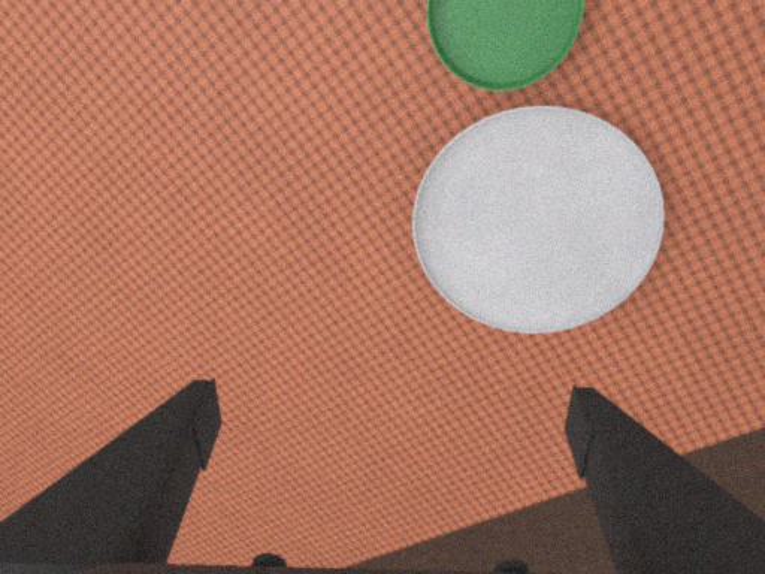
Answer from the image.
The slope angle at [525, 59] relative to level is 0°.
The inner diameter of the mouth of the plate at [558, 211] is 16 cm.
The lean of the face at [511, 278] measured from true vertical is 90°.
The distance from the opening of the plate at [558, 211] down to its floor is 1 cm.
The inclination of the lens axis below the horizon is 60°.
